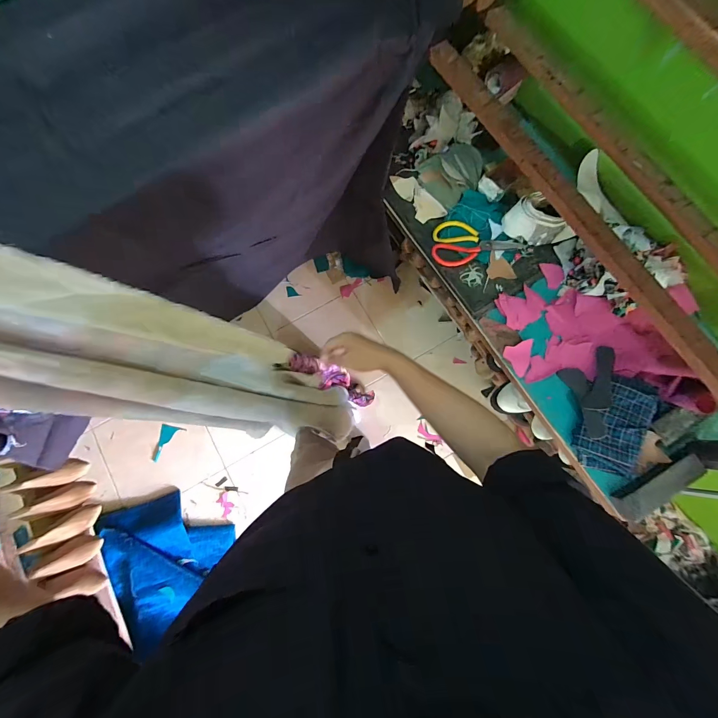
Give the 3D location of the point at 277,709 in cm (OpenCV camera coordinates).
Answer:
(-6.4, 27.6, 25.4)

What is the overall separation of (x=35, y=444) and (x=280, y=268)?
0.86 m

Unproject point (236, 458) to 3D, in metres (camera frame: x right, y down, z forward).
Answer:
(-0.505, 0.411, 1.333)

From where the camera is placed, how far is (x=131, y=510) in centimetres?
122.6

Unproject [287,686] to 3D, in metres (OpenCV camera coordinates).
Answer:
(-0.059, 0.270, 0.267)

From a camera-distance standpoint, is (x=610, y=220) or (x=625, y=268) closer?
(x=625, y=268)

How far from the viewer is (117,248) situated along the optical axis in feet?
1.89

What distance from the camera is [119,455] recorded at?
4.290 ft

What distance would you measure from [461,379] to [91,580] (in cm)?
143.2

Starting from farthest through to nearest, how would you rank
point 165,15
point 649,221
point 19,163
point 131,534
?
point 131,534 > point 649,221 > point 165,15 > point 19,163

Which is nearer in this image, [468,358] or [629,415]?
[629,415]

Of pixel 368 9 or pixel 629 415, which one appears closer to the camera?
pixel 368 9

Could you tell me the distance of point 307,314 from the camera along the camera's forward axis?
4.633ft

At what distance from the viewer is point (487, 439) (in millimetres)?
402

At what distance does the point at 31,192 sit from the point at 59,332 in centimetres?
43.5

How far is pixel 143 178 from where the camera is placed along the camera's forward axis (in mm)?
574

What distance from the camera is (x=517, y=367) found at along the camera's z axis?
0.74 meters

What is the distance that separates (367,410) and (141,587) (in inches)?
39.33

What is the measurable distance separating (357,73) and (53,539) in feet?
4.73

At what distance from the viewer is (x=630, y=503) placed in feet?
2.22

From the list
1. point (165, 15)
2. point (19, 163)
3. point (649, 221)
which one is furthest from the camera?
point (649, 221)

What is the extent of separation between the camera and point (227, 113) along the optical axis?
617 mm

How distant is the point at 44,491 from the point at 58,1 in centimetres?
141.5
